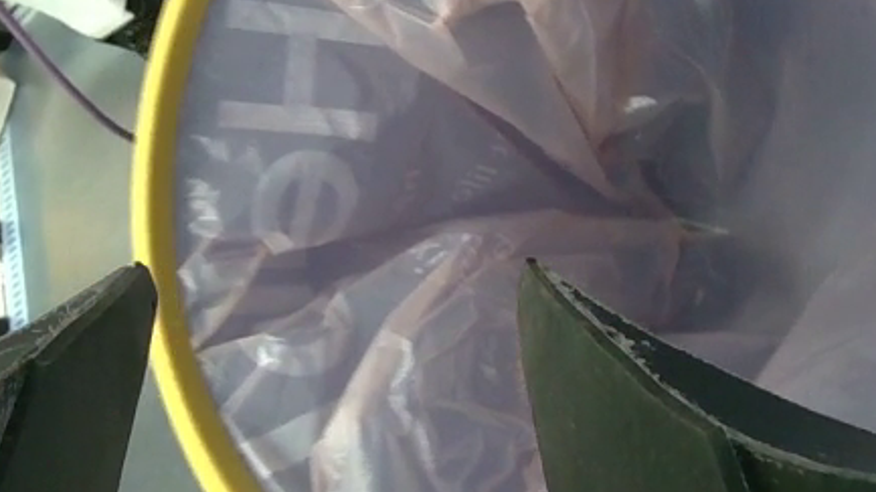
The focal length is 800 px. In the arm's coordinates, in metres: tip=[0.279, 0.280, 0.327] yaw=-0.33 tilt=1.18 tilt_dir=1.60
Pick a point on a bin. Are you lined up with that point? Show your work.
Bin: pixel (618, 1)
Spot straight below the gripper: (732, 304)
Error right in the picture ≈ 0.001 m
Error up in the picture ≈ 0.106 m
Picture right, in the arm's axes = (cos(yaw), sin(yaw)) = (cos(-0.33), sin(-0.33)) = (0.946, -0.324)
Picture up, in the arm's axes = (-sin(yaw), cos(yaw)) = (0.324, 0.946)
Move = error right × picture right + error up × picture up = 0.001 × (0.946, -0.324) + 0.106 × (0.324, 0.946) = (0.035, 0.100) m
Goal = tip + move = (0.279, 0.280) + (0.035, 0.100) = (0.314, 0.380) m
Distance to move = √(0.035² + 0.100²) = 0.106 m
Lined up (within 0.02 m)? 0.106 ≥ 0.02, so no
